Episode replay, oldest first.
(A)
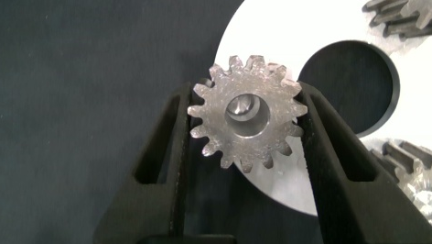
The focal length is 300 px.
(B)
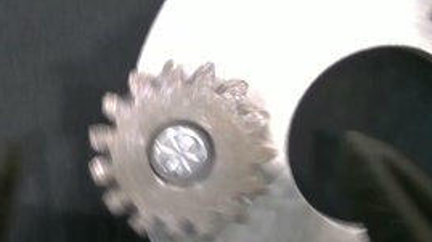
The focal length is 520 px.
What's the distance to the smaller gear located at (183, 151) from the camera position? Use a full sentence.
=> Relative to the camera, the smaller gear located at (183, 151) sits at a depth of 11.8 cm.
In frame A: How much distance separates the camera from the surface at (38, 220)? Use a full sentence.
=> The surface at (38, 220) appears at a camera distance of 19.4 cm.
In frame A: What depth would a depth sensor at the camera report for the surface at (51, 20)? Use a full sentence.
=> The surface at (51, 20) appears at a camera distance of 16.7 cm.
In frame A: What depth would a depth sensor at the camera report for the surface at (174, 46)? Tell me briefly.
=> The surface at (174, 46) sits 16.2 cm from the camera.
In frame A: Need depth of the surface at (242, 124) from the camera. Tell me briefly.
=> The depth at the surface at (242, 124) is 11.2 cm.
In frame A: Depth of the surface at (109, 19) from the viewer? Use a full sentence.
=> The surface at (109, 19) lies at roughly 16.3 cm from the camera.
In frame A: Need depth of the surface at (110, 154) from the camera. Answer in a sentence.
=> The camera's distance to the surface at (110, 154) comes out to 17.9 cm.
